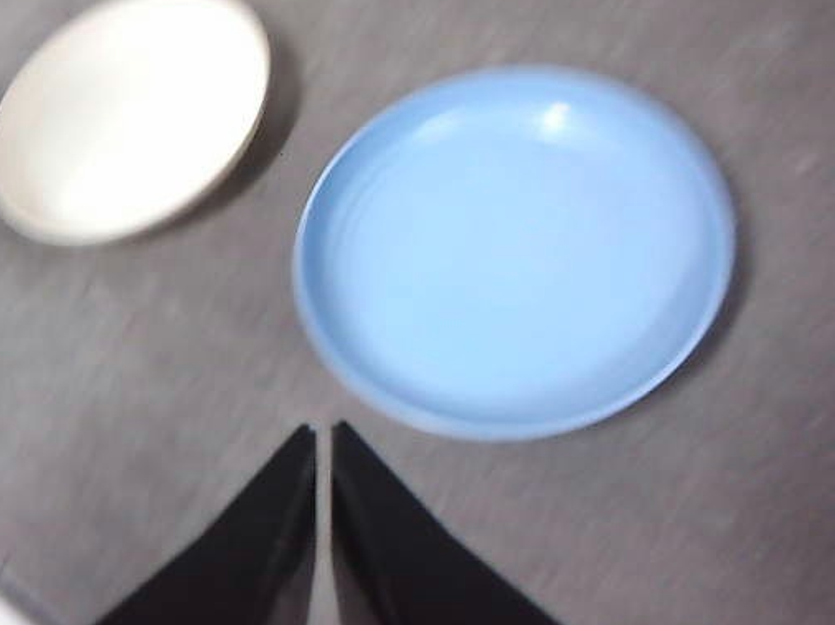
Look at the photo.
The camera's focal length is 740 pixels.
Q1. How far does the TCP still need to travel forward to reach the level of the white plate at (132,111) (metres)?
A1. Depth-wise, along the approach, the white plate at (132,111) lies in front of the fingers by 0.401 m.

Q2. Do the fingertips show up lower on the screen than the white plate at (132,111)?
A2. Yes.

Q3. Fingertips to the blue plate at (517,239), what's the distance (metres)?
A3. Measured from the fingertips, the blue plate at (517,239) is 0.272 m away.

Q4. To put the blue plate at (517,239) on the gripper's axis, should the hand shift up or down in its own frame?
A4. In the gripper's own frame, pointing straight at the blue plate at (517,239) requires the gripper to move down.

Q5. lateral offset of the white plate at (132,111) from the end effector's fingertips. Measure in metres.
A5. In the left-right direction, the white plate at (132,111) is displaced from the claw by 0.126 m left.

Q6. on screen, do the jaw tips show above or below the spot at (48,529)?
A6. In the 2D image, the jaw tips are above the spot at (48,529).

